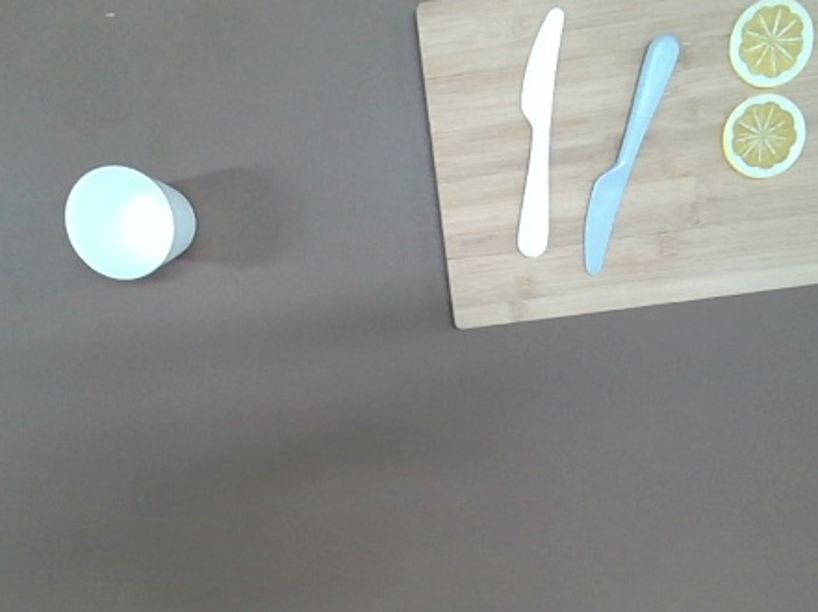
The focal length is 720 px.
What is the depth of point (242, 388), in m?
0.599
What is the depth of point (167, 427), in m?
0.611
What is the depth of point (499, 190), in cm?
53.8
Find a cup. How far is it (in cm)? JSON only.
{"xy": [127, 219], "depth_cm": 49.9}
